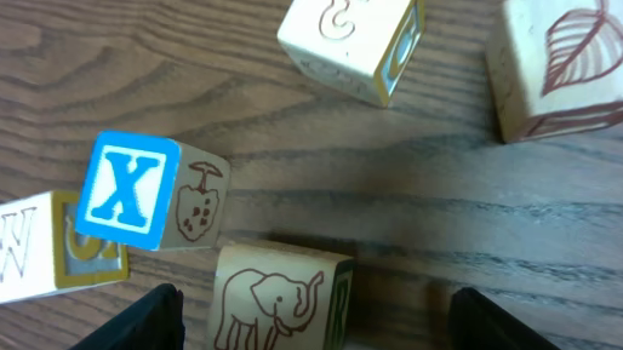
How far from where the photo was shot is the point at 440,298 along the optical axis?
0.371 ft

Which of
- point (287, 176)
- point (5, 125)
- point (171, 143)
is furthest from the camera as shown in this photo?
point (5, 125)

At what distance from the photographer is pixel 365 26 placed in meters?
0.100

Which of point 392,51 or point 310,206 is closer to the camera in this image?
point 392,51

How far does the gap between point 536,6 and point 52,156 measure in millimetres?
175

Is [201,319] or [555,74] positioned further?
[201,319]

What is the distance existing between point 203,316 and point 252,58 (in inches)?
3.57

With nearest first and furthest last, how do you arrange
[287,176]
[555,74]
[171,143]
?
[555,74]
[171,143]
[287,176]

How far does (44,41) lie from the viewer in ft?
0.562

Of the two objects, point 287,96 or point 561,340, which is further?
point 287,96

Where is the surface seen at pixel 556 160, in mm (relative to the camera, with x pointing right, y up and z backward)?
(71, 4, -110)

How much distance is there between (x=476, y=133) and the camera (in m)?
0.117

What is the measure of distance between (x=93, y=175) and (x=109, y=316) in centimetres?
5.7

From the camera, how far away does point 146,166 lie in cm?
11.1

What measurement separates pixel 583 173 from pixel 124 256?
0.488 feet

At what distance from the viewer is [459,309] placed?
0.088 metres

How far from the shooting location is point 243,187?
0.444 feet

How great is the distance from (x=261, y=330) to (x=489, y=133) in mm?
85

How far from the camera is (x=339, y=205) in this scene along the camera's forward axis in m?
0.125

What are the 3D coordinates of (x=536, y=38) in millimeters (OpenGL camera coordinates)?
(52, 32, -88)

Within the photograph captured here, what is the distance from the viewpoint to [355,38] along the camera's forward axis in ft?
0.328

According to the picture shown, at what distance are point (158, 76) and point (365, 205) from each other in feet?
0.309

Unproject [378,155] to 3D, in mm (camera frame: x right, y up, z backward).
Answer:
(22, 6, -124)
